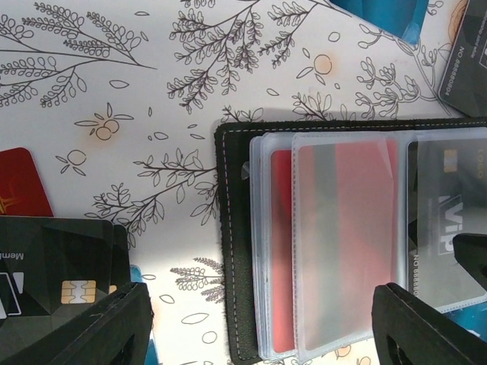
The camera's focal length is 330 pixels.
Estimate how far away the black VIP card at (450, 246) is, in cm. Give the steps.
Real size ≈ 8.8 cm
Edges: (450, 140), (450, 309)
Size in pixels = 309 - 140 = 169 px
Depth = focal length · real size / size in pixels = 330 · 8.8 / 169 = 17.2 cm
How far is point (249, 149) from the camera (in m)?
0.13
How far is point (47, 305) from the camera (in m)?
0.12
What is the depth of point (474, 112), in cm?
17.6
